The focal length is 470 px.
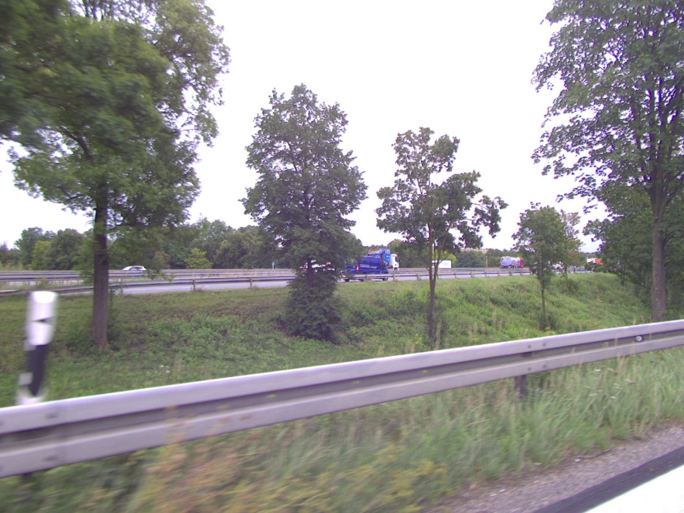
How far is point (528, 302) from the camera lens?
47.9m

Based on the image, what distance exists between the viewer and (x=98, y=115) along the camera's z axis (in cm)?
507

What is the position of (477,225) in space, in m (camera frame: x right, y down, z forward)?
(7.82, -1.75, 27.47)

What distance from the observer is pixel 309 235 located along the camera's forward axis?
21946mm

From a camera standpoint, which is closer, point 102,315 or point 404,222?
point 102,315

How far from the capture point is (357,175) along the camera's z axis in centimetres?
2333

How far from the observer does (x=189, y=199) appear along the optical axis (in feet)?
53.3

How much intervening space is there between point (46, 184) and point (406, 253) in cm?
2013

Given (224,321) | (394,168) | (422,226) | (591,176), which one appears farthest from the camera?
(394,168)

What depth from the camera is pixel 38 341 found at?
15.2 m

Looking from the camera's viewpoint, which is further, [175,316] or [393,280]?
[393,280]

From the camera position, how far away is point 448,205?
27.0 metres

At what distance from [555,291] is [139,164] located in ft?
177

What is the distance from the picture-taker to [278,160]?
2204 centimetres

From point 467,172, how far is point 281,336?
1476cm

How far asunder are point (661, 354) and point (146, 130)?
6784 millimetres

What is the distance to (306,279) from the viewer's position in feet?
77.4

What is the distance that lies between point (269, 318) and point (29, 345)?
37.3 ft

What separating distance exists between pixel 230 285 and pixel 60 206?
10.7 m

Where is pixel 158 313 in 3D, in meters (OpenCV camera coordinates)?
(-8.32, 2.47, 20.54)

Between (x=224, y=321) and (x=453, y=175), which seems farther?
(x=453, y=175)

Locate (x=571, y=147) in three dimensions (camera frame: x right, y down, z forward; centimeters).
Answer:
(886, -405, 1864)

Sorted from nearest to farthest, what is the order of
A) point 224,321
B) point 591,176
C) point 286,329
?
point 591,176 → point 224,321 → point 286,329
